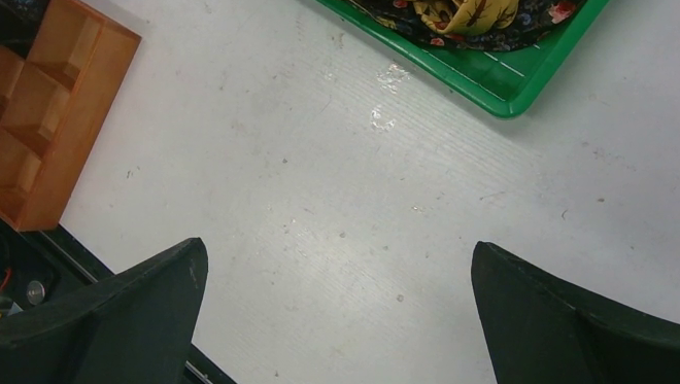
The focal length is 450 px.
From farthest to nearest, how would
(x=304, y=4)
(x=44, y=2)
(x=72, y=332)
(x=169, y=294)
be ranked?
(x=44, y=2), (x=304, y=4), (x=169, y=294), (x=72, y=332)

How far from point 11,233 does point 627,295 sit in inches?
26.69

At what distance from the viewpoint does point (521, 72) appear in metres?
0.370

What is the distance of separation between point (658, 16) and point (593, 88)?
2.75 inches

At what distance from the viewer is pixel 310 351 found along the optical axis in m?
0.433

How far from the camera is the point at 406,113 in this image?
407mm

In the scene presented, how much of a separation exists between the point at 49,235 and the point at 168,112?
0.751 feet

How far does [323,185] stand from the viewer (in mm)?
433

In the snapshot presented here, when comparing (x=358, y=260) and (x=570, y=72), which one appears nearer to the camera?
(x=570, y=72)

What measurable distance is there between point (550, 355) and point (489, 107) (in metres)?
0.259

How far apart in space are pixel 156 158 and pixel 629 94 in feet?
1.518

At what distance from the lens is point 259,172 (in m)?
0.457

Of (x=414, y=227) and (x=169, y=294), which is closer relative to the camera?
(x=169, y=294)

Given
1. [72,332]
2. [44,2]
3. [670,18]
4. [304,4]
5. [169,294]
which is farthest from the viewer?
[44,2]

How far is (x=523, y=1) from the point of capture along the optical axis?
0.347 meters

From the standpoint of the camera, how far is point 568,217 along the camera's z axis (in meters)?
0.359

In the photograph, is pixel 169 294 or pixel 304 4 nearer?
pixel 169 294

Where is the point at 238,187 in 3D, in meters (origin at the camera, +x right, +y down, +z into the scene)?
(-0.105, -0.004, 0.465)

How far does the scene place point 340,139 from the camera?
1.405 feet

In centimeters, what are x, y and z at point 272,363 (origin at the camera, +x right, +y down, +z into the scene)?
(-6.7, 17.2, 44.6)

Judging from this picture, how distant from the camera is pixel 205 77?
0.483 meters

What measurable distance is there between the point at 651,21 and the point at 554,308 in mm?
359

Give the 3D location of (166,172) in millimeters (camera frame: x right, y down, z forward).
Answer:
(-192, -22, 497)
